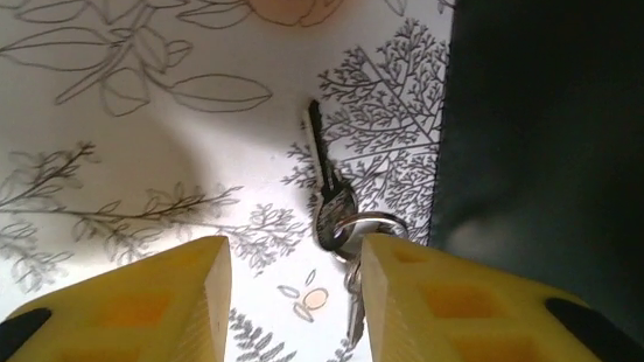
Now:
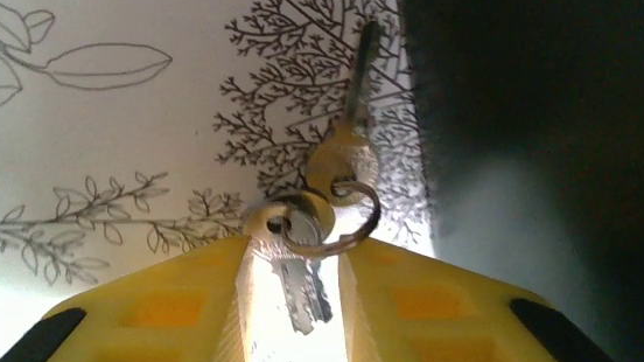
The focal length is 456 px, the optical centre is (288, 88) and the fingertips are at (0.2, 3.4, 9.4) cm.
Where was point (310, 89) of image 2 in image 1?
[367, 133]
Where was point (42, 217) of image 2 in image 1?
[131, 213]
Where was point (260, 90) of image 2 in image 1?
[330, 129]
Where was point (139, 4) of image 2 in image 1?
[259, 47]
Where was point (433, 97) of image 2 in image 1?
[452, 150]
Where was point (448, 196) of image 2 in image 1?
[446, 230]
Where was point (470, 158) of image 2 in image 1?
[468, 202]
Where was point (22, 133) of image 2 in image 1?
[137, 139]
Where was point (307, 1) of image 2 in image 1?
[382, 64]
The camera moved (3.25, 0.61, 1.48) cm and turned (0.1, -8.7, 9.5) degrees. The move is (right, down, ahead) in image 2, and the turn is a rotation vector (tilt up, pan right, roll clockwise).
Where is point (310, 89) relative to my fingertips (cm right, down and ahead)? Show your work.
Match in image 1: (367, 133)
Lens distortion: small
Corrected for the turn = (367, 133) rotated by (-0.1, 8.7, -9.5) degrees = (447, 116)
Parallax in x = 447 - 310 = 137 px
Pixels from centre = 447 - 288 = 159 px
Depth = (focal length * move right - pixels from centre * move ahead) / parallax = (456 * 3.25 - 159 * 1.48) / 137 = (1482 - 235.32) / 137 = 1246.68 / 137 = 9.1 cm
Right of the camera = (x - centre x) * depth / focal length = (310 - 288) * 9.1 / 456 = 0.4 cm
Down from the camera = (y - centre y) * depth / focal length = (89 - 88) * 9.1 / 456 = 0.0 cm
Offset = (right, down, depth) - fingertips = (0.4, 0.0, 9.1) - (0.2, 3.4, 9.4) = (0.2, -3.4, -0.3) cm
Would closing now pinch that exact spot? no
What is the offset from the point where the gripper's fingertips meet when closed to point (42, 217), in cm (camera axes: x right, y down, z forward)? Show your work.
Match in image 1: (131, 213)
Lens distortion: small
Corrected for the turn = (131, 213) rotated by (-0.1, 8.7, -9.5) degrees = (226, 227)
Parallax in x = 226 - 42 = 184 px
Pixels from centre = 226 - 288 = -62 px
Depth = (focal length * move right - pixels from centre * move ahead) / parallax = (456 * 3.25 - (-62) * 1.48) / 184 = (1482 - (-91.76)) / 184 = 1573.76 / 184 = 8.6 cm
Right of the camera = (x - centre x) * depth / focal length = (42 - 288) * 8.6 / 456 = -4.6 cm
Down from the camera = (y - centre y) * depth / focal length = (217 - 88) * 8.6 / 456 = 2.4 cm
Offset = (right, down, depth) - fingertips = (-4.6, 2.4, 8.6) - (0.2, 3.4, 9.4) = (-4.8, -1.0, -0.8) cm
Would closing now pinch that exact spot? maybe
